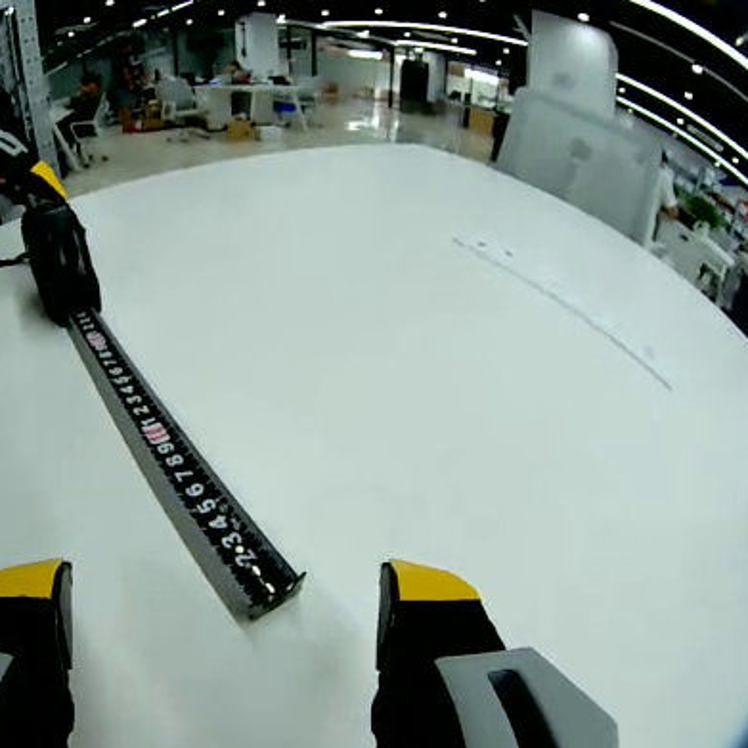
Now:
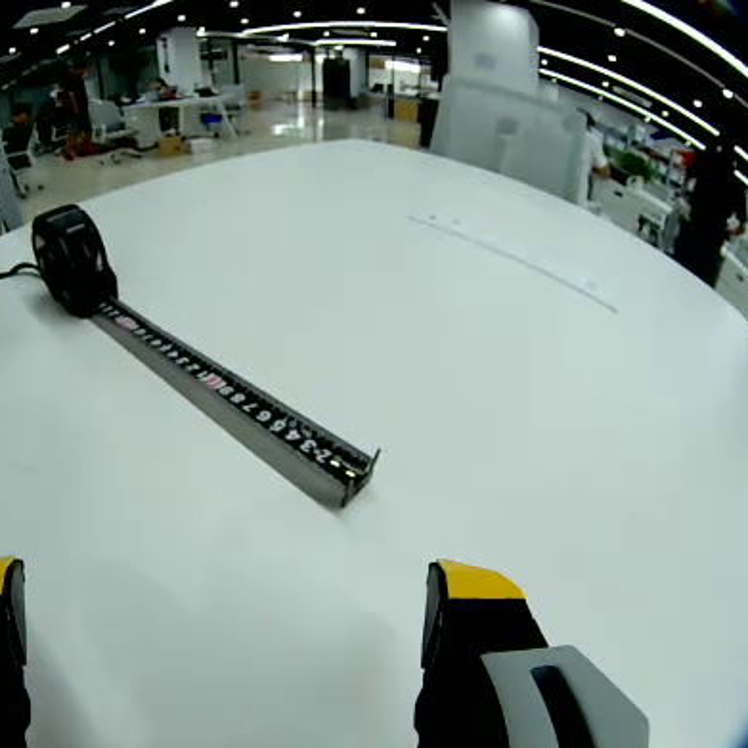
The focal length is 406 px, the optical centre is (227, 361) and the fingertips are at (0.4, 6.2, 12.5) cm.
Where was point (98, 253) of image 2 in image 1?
[80, 258]
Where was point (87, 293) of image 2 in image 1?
[68, 300]
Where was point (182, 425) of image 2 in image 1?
[115, 473]
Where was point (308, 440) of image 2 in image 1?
[234, 533]
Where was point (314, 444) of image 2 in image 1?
[239, 540]
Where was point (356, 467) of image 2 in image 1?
[278, 581]
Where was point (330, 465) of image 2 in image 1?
[248, 571]
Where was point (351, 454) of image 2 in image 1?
[276, 563]
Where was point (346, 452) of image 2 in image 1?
[272, 560]
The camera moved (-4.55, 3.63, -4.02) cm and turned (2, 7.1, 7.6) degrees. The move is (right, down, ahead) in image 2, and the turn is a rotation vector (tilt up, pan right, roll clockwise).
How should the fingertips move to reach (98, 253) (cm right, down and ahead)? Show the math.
Match in image 1: (80, 258)
Lens distortion: small
Corrected for the turn = (80, 258) rotated by (-2, -7.1, -7.6) degrees = (9, 292)
Parallax in x = 9 - 98 = -89 px
Pixels from centre = 9 - 227 = -218 px
Depth = (focal length · move right - pixels from centre · move ahead) / parallax = (406 · (-4.55) - (-218) · (-4.02)) / (-89) = (-1847.3 - 876.36) / (-89) = -2723.66 / (-89) = 30.6 cm
Right of the camera ≈ -10.4 cm
Down from the camera ≈ -8.7 cm
Offset = (right, down, depth) - fingertips = (-10.4, -8.7, 30.6) - (0.4, 6.2, 12.5) = (-10.8, -14.9, 18.1) cm
Is that point where the fingertips would close? no
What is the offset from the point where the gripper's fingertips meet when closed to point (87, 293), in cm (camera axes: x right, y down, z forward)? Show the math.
Match in image 1: (68, 300)
Lens distortion: small
Corrected for the turn = (68, 300) rotated by (-2, -7.1, -7.6) degrees = (1, 337)
Parallax in x = 1 - 87 = -86 px
Pixels from centre = 1 - 227 = -226 px
Depth = (focal length · move right - pixels from centre · move ahead) / parallax = (406 · (-4.55) - (-226) · (-4.02)) / (-86) = (-1847.3 - 908.52) / (-86) = -2755.82 / (-86) = 32.0 cm
Right of the camera ≈ -11.7 cm
Down from the camera ≈ -5.6 cm
Offset = (right, down, depth) - fingertips = (-11.7, -5.6, 32.0) - (0.4, 6.2, 12.5) = (-12.1, -11.8, 19.5) cm
Is that point where the fingertips would close? no
